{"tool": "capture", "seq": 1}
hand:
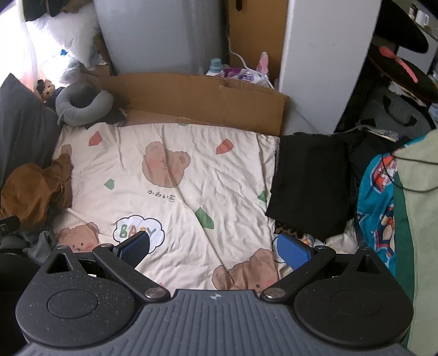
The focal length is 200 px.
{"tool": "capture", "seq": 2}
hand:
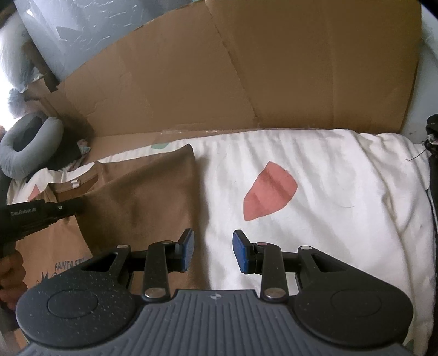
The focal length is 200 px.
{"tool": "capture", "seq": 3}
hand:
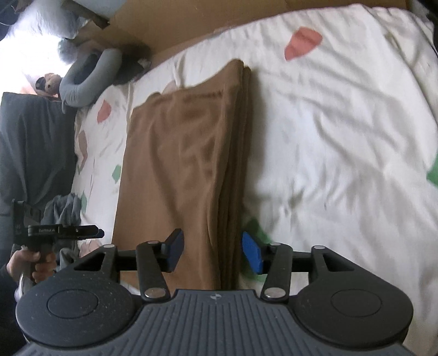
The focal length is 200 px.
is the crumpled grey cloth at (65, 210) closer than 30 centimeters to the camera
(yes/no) No.
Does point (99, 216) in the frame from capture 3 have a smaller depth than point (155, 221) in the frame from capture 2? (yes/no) No.
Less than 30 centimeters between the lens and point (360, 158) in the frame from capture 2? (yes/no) Yes.
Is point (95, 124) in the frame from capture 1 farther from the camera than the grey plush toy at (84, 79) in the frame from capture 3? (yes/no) Yes.
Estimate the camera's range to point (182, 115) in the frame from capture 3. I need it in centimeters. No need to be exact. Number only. 29
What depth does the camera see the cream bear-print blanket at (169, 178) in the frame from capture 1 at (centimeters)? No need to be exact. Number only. 66
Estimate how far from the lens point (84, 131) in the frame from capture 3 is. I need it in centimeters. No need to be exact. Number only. 58
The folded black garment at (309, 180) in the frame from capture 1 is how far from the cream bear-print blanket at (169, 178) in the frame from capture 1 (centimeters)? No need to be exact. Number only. 43
